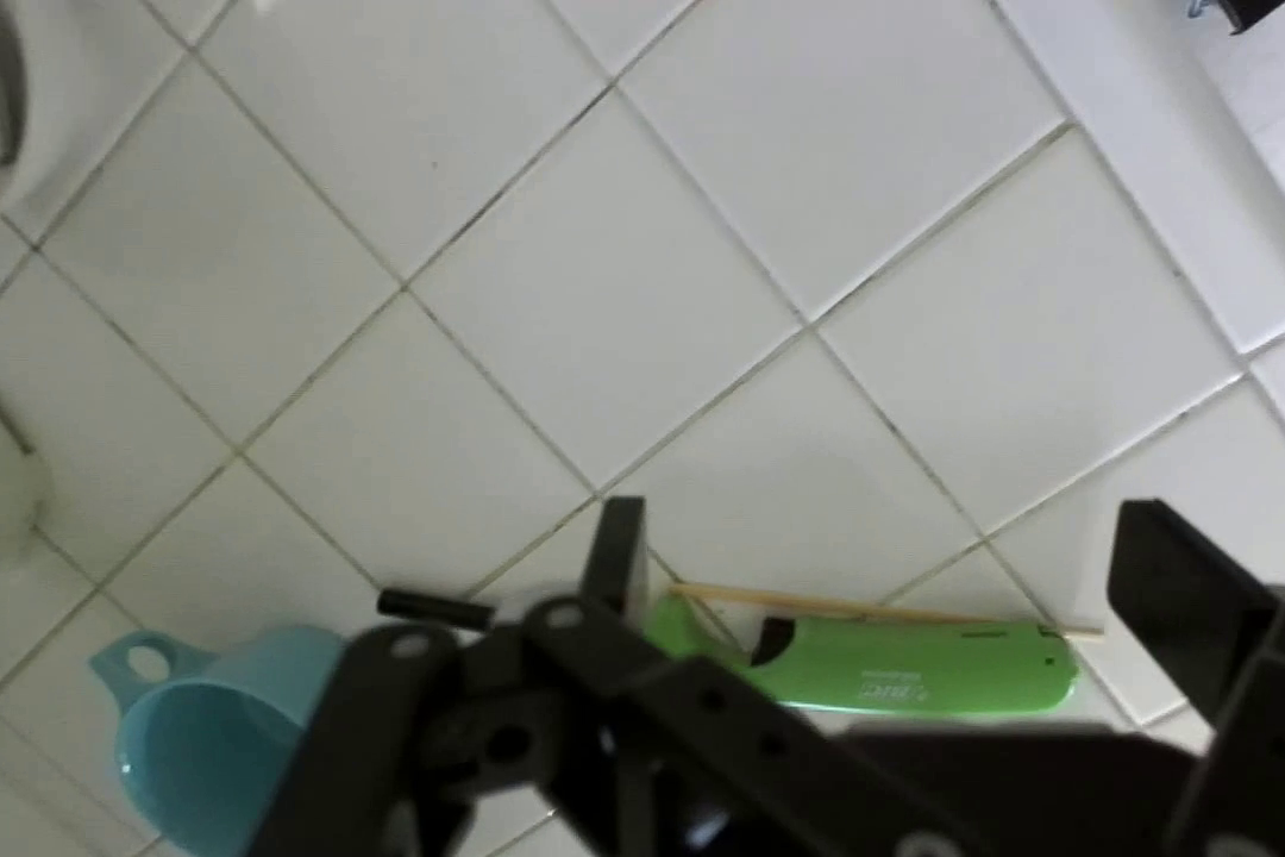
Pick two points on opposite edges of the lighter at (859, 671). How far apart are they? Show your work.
Actual span ≈ 3.5 cm
Edge pixels: (856, 710), (863, 620)
Span in pixels = √((863 - 856)² + (710 - 620)²) = 90 px
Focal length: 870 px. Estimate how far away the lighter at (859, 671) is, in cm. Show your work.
Depth = focal length × actual span / span in pixels = 870 × 3.5 / 90 = 33.8 cm
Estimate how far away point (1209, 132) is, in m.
0.286
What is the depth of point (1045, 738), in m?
0.095
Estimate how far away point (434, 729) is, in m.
0.099
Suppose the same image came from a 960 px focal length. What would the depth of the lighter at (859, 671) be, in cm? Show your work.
Depth = focal length × actual span / span in pixels = 960 × 3.5 / 90 = 37.3 cm
